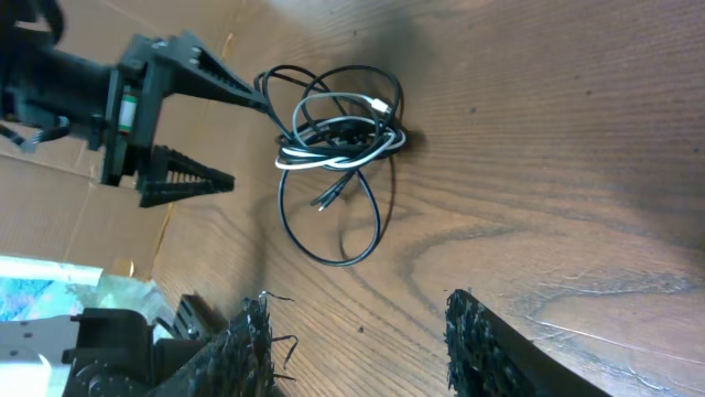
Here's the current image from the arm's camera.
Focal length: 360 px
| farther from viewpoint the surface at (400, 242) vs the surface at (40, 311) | surface at (40, 311) |
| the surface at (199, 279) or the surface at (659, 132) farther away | surface at (199, 279) |
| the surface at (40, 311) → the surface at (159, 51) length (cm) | 86.6 |
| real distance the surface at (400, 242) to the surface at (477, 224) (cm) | 6.9 |
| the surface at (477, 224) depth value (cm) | 23.9 |
